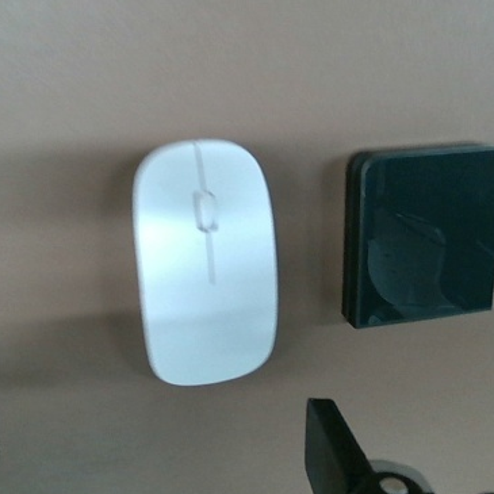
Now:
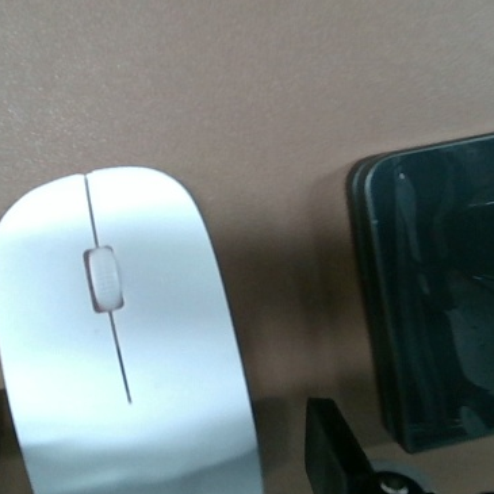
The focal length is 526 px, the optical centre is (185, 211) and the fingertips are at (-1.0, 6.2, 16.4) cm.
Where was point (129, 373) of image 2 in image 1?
[216, 268]
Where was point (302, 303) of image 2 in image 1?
[307, 234]
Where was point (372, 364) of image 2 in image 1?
[343, 276]
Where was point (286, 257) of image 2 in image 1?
[302, 205]
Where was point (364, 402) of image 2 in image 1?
[333, 298]
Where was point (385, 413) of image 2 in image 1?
[344, 305]
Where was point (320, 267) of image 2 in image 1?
[322, 214]
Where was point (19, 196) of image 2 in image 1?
[149, 148]
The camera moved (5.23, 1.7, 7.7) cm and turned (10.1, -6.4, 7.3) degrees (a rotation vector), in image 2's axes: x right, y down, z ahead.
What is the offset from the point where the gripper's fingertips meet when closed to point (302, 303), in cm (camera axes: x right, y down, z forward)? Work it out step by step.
In image 1: (307, 234)
Lens distortion: small
Corrected for the turn = (307, 234) rotated by (-10.1, 6.4, -7.3) degrees = (382, 310)
Disparity in x = 382 − 302 = 80 px
Pixels from centre = 382 − 185 = 197 px
Depth = (focal length × move right − pixels from centre × move ahead) / disparity = (526 × 5.23 − 197 × 7.7) / 80 = (2750.98 − 1516.9) / 80 = 1234.08 / 80 = 15.4 cm
Right of the camera = (x − centre x) × depth / focal length = (302 − 185) × 15.4 / 526 = 3.4 cm
Down from the camera = (y − centre y) × depth / focal length = (303 − 211) × 15.4 / 526 = 2.7 cm
From the fingertips = (right, down, depth) − fingertips = (3.4, 2.7, 15.4) − (-1.0, 6.2, 16.4) = (4.4, -3.5, -1.0) cm
Would closing now pinch that exact spot? no
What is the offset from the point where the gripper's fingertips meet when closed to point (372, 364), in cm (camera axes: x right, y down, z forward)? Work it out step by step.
In image 1: (343, 276)
Lens distortion: small
Corrected for the turn = (343, 276) rotated by (-10.1, 6.4, -7.3) degrees = (431, 351)
Disparity in x = 431 − 372 = 59 px
Pixels from centre = 431 − 185 = 246 px
Depth = (focal length × move right − pixels from centre × move ahead) / disparity = (526 × 5.23 − 246 × 7.7) / 59 = (2750.98 − 1894.2) / 59 = 856.78 / 59 = 14.5 cm
Right of the camera = (x − centre x) × depth / focal length = (372 − 185) × 14.5 / 526 = 5.2 cm
Down from the camera = (y − centre y) × depth / focal length = (364 − 211) × 14.5 / 526 = 4.2 cm
From the fingertips = (right, down, depth) − fingertips = (5.2, 4.2, 14.5) − (-1.0, 6.2, 16.4) = (6.2, -2.0, -1.9) cm
Would closing now pinch that exact spot? no
